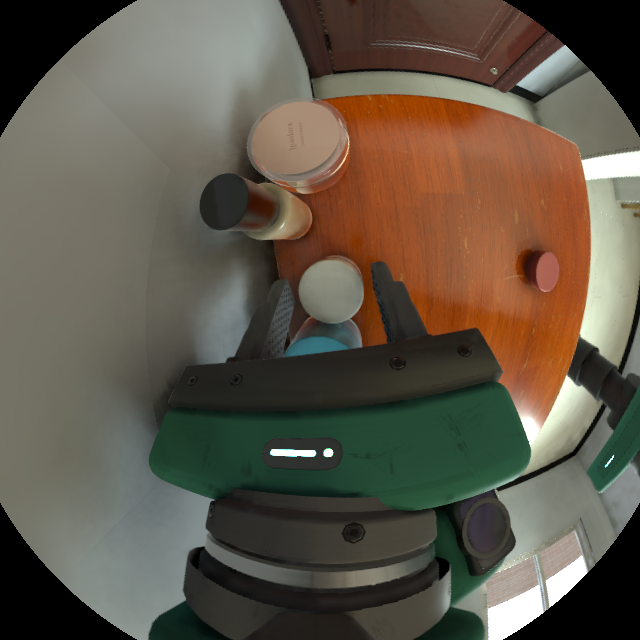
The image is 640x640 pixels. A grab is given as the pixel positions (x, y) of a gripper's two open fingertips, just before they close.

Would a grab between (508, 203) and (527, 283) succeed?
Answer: No

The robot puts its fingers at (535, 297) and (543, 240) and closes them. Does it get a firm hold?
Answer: Yes

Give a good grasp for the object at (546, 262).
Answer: [[534, 297], [542, 240]]

